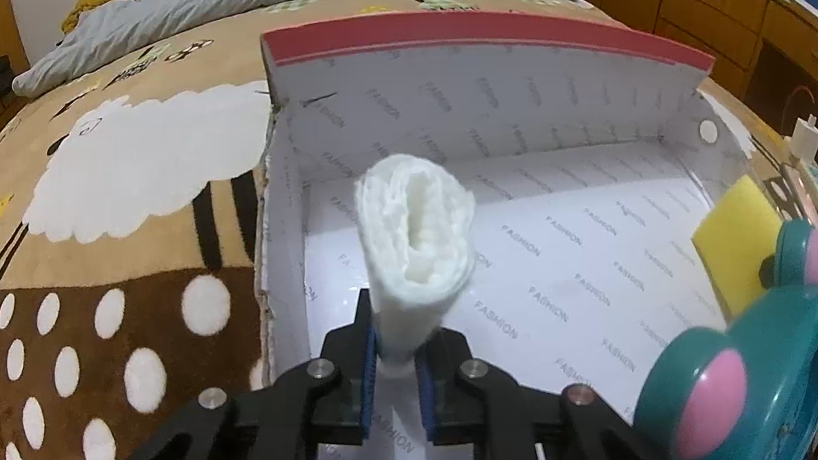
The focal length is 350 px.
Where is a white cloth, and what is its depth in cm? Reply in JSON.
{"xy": [414, 211], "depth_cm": 7.3}
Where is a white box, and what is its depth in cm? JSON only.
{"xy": [568, 126], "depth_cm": 18.7}
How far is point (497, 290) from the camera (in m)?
0.14
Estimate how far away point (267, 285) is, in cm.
9.5
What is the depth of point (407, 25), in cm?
12.5
